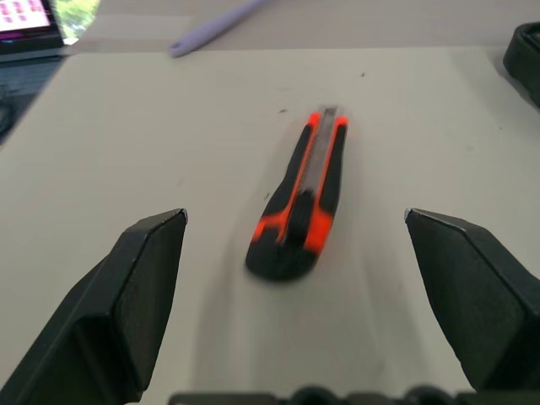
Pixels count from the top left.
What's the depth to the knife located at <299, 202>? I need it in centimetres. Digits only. 18.1
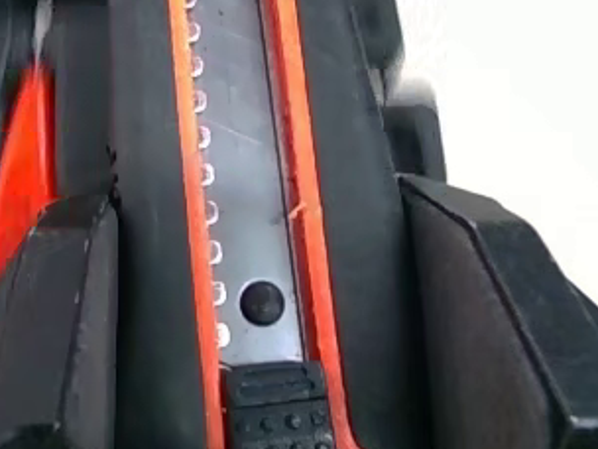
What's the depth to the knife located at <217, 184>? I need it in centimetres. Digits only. 9.6
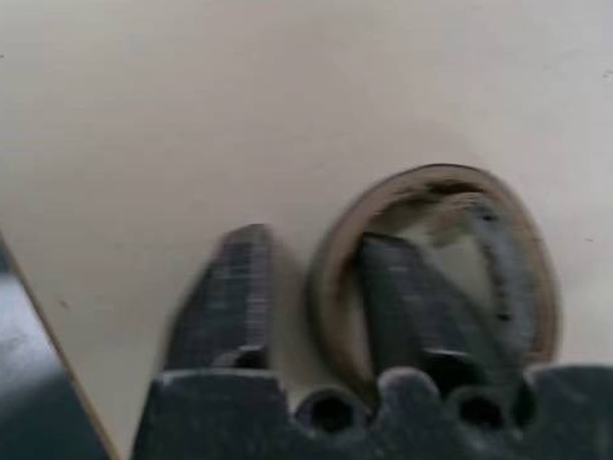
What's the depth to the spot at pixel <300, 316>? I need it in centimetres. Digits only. 10.9
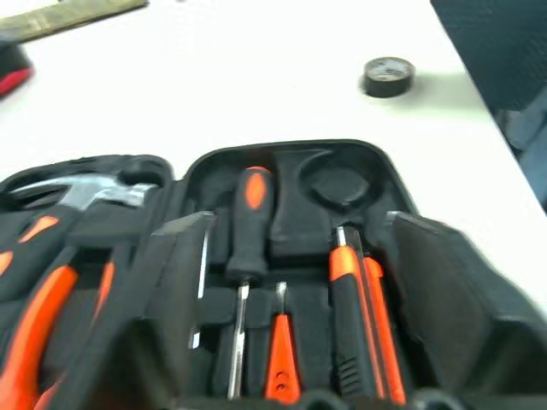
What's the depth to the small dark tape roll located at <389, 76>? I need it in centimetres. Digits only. 31.9
